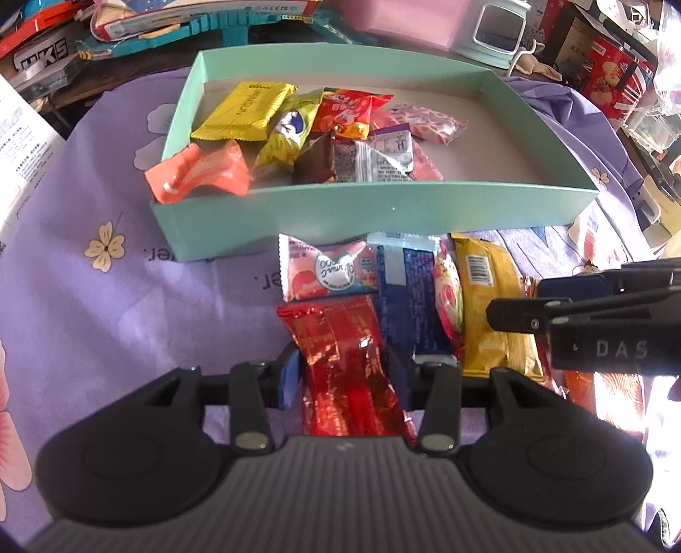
The estimated depth of pixel x=190, y=223 from the camera is 16.3 cm.
The z-distance from the camera to pixel x=84, y=274 is 17.1 cm.
The range from the camera to pixel x=314, y=359 is 14.2 cm.
